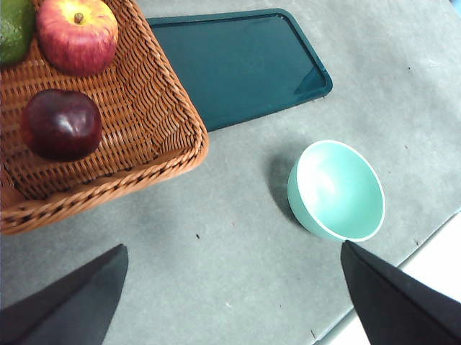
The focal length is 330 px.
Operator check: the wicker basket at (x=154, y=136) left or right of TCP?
left

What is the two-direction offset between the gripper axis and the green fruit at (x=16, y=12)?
left by 7.5 in, then up by 4.0 in

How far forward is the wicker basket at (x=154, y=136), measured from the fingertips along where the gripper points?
9.1 in

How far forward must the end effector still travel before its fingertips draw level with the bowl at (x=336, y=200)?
11.2 in

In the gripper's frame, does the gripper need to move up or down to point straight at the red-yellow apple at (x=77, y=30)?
up

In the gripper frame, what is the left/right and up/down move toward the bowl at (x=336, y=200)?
right by 5.2 in, then down by 4.5 in

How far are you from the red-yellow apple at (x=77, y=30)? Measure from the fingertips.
10.3 in

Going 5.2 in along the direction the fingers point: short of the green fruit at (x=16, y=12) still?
yes

